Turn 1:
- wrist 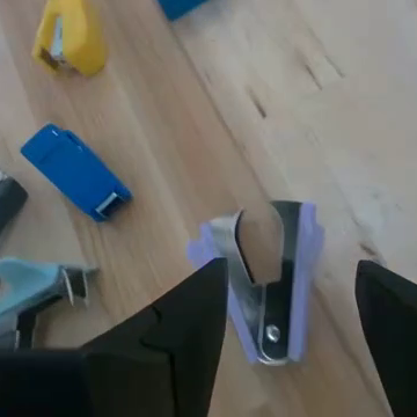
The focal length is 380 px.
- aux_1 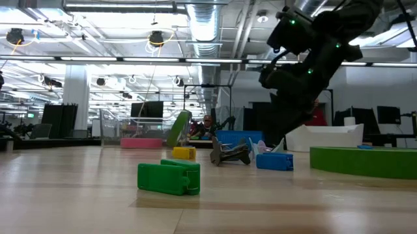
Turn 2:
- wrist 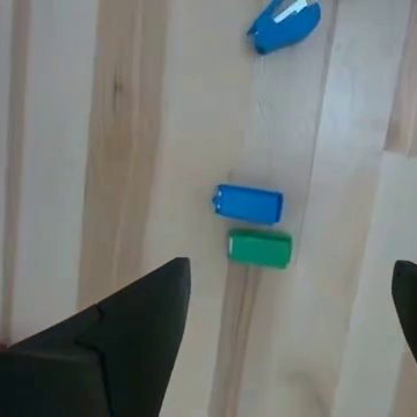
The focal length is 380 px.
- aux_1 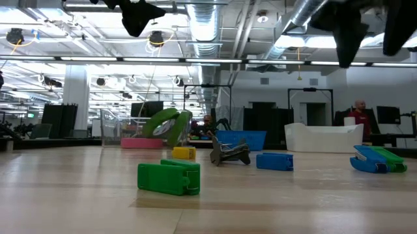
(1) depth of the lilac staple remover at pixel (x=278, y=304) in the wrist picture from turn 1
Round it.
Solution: The depth is 13 cm.
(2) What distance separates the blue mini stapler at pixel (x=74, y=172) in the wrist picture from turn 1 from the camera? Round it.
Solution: Roughly 14 cm.
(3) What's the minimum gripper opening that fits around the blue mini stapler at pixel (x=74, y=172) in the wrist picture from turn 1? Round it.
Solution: Best guess: 2 cm.
